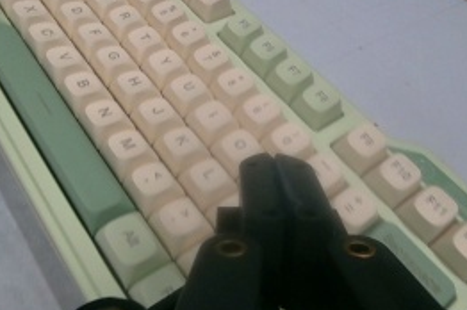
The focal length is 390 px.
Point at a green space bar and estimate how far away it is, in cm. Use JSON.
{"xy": [91, 189], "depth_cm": 13.9}
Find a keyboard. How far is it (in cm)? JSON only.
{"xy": [136, 82], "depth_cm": 16.8}
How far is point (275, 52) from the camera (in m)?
0.185
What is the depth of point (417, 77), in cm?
26.1
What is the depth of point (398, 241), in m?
0.141
